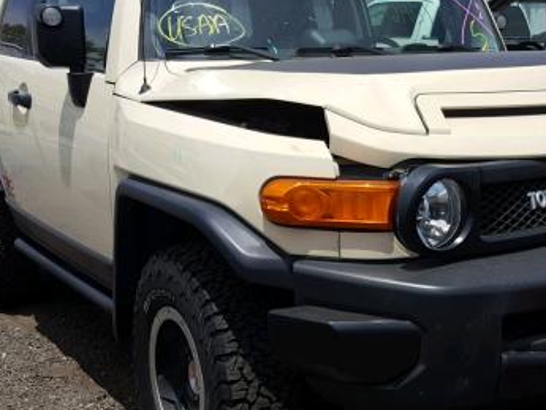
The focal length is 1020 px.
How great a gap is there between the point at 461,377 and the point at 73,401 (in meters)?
2.23

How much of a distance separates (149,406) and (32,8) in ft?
7.85

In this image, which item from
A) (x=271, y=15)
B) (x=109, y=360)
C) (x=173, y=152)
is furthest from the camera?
(x=109, y=360)

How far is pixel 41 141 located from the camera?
4.66 m

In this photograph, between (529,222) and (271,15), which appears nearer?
(529,222)

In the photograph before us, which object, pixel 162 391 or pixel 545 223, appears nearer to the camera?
pixel 545 223

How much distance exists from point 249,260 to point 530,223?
845 millimetres

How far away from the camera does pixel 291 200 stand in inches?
112

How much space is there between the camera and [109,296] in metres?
4.14

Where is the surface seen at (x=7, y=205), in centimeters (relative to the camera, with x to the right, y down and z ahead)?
(-139, 0, 546)

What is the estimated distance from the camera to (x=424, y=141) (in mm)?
2827

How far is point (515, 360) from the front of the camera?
9.08 ft

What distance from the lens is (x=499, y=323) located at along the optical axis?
273cm

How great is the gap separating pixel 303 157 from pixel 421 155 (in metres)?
0.34

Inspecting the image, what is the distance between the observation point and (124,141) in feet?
12.1

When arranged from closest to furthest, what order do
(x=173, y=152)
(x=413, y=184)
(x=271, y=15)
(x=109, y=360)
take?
1. (x=413, y=184)
2. (x=173, y=152)
3. (x=271, y=15)
4. (x=109, y=360)

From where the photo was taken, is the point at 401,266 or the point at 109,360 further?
the point at 109,360

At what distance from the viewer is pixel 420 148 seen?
281 cm

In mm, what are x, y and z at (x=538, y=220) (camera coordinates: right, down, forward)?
(797, 48, 3003)

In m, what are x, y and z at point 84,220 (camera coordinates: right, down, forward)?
(-0.77, 0.06, 4.25)

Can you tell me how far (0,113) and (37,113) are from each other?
2.05ft

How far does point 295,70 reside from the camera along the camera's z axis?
329 centimetres

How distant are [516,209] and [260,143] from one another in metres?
0.78
